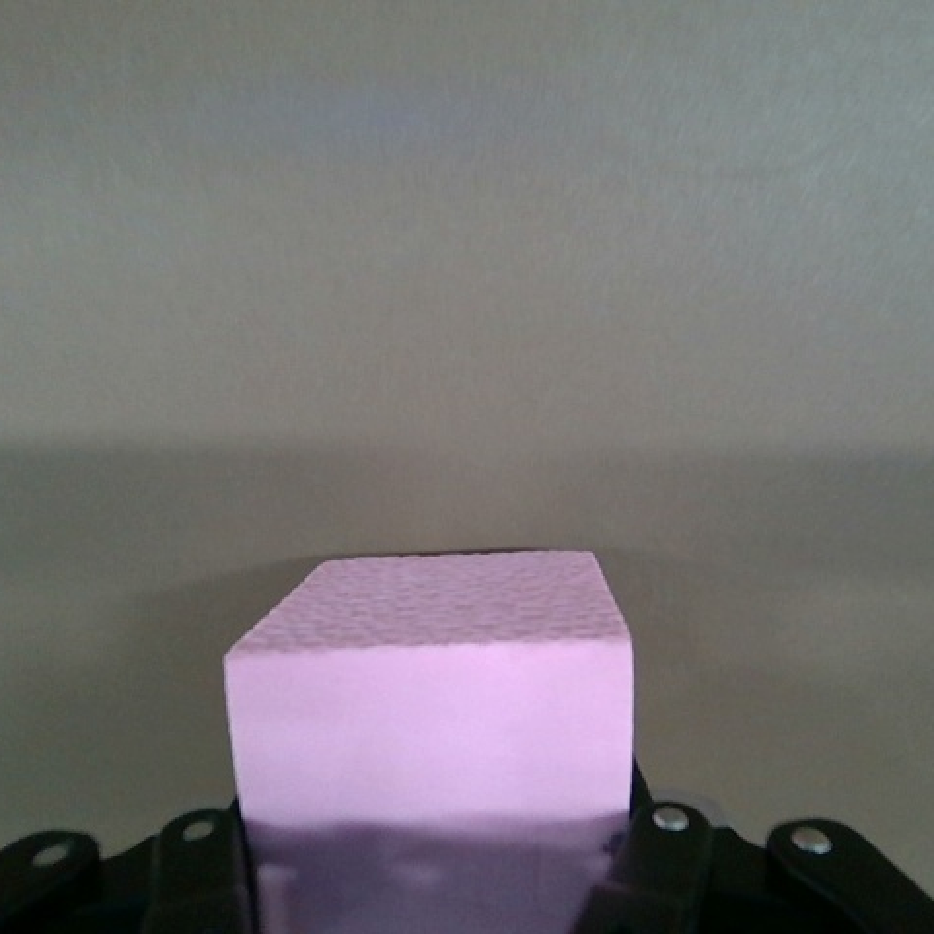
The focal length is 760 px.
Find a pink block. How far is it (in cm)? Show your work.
Position in the image: (431, 709)
Edge pixels: (232, 742), (631, 742)
Size in pixels = 631 - 232 = 399 px
True size ≈ 5.9 cm
Distance = focal length · true size / size in pixels = 760 · 5.9 / 399 = 11.2 cm
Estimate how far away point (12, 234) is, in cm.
16.0
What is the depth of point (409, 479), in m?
0.17
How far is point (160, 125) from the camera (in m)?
0.16
